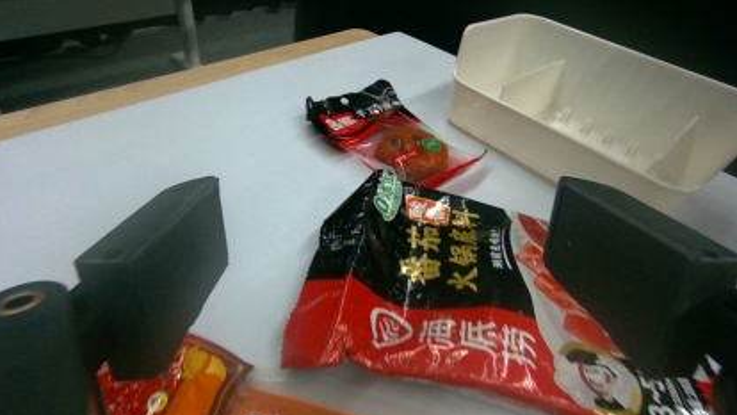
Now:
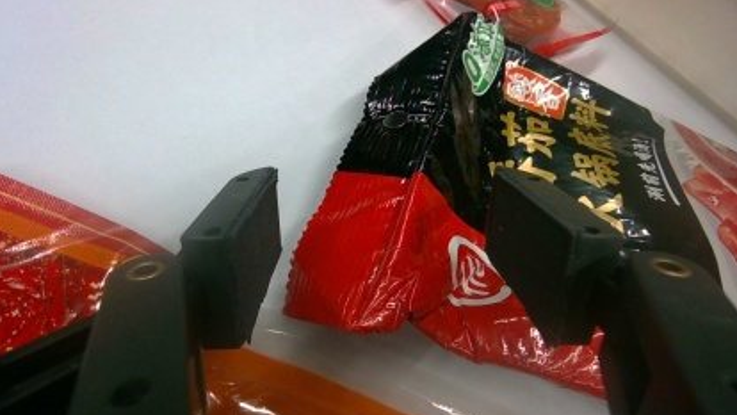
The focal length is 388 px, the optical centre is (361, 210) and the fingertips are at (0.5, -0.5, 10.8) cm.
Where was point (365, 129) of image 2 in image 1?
[320, 253]
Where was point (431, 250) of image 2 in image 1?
[359, 317]
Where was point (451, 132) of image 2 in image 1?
[369, 247]
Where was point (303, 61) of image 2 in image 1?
[280, 215]
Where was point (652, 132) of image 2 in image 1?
[504, 223]
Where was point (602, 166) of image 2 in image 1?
[467, 252]
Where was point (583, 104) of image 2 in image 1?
[460, 213]
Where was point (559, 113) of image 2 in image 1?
[445, 221]
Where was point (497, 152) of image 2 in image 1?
[403, 253]
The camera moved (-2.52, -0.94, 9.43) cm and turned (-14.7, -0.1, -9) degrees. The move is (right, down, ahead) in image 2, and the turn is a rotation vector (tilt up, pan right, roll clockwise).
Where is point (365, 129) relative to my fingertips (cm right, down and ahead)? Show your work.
In image 1: (320, 253)
Lens distortion: small
With the camera's turn undone = (320, 253) rotated by (14.7, 0.1, 9) degrees = (322, 146)
Shift in x = 322 - 365 = -43 px
Pixels from centre = 322 - 361 = -39 px
Depth = (focal length × move right - pixels from centre × move ahead) / shift = (388 × (-2.52) - (-39) × 9.43) / (-43) = (-977.76 - (-367.77)) / (-43) = -609.99 / (-43) = 14.2 cm
Right of the camera = (x - centre x) × depth / focal length = (365 - 361) × 14.2 / 388 = 0.1 cm
Down from the camera = (y - centre y) × depth / focal length = (129 - 210) × 14.2 / 388 = -3.0 cm
Offset = (right, down, depth) - fingertips = (0.1, -3.0, 14.2) - (0.5, -0.5, 10.8) = (-0.4, -2.5, 3.4) cm
Between the fingers? no
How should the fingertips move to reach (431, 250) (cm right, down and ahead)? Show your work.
In image 1: (359, 317)
Lens distortion: small
With the camera's turn undone = (359, 317) rotated by (14.7, 0.1, 9) degrees = (351, 214)
Shift in x = 351 - 431 = -80 px
Pixels from centre = 351 - 361 = -10 px
Depth = (focal length × move right - pixels from centre × move ahead) / shift = (388 × (-2.52) - (-10) × 9.43) / (-80) = (-977.76 - (-94.3)) / (-80) = -883.46 / (-80) = 11.0 cm
Right of the camera = (x - centre x) × depth / focal length = (431 - 361) × 11.0 / 388 = 2.0 cm
Down from the camera = (y - centre y) × depth / focal length = (250 - 210) × 11.0 / 388 = 1.1 cm
Offset = (right, down, depth) - fingertips = (2.0, 1.1, 11.0) - (0.5, -0.5, 10.8) = (1.5, 1.6, 0.2) cm
Between the fingers? maybe
